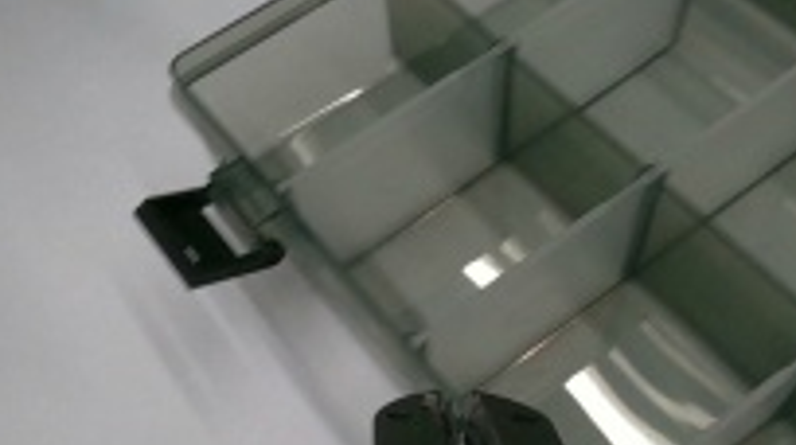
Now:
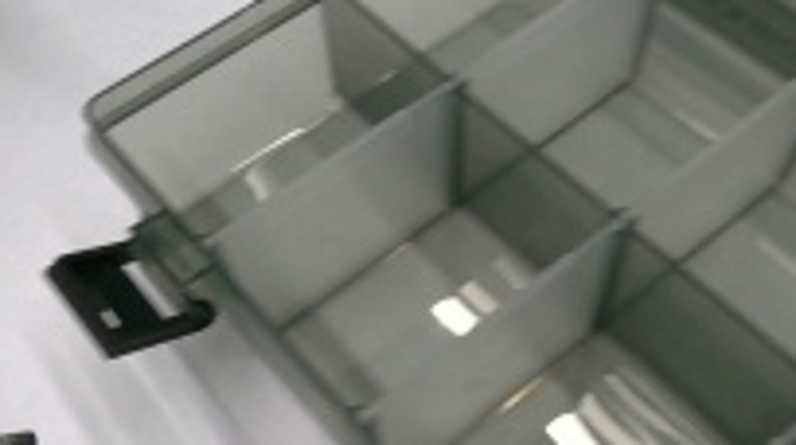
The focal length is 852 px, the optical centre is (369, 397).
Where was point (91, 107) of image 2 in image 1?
[176, 64]
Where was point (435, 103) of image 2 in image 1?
[485, 65]
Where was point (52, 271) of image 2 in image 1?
[139, 211]
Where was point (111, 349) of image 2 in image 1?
[192, 280]
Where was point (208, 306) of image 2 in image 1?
[278, 246]
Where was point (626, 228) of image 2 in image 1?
[656, 182]
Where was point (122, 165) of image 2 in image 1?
[203, 117]
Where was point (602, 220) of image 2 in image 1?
[635, 175]
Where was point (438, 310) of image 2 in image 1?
[483, 257]
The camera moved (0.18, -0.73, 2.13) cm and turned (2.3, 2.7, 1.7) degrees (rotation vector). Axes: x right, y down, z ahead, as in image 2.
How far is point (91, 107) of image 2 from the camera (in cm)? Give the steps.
In image 1: (176, 64)
Lens distortion: small
Corrected for the turn = (176, 64) rotated by (-2.3, -2.7, -1.7) degrees = (127, 106)
Parallax in x = 127 - 91 = 36 px
Pixels from centre = 127 - 369 = -242 px
Depth = (focal length * move right - pixels from centre * move ahead) / parallax = (852 * 0.18 - (-242) * 2.13) / 36 = (153.36 - (-515.46)) / 36 = 668.82 / 36 = 18.6 cm
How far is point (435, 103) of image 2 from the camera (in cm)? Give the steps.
In image 1: (485, 65)
Lens distortion: small
Corrected for the turn = (485, 65) rotated by (-2.3, -2.7, -1.7) degrees = (434, 103)
Parallax in x = 434 - 435 = -1 px, too small to triangulate
Depth by eye ≈ 17.4 cm
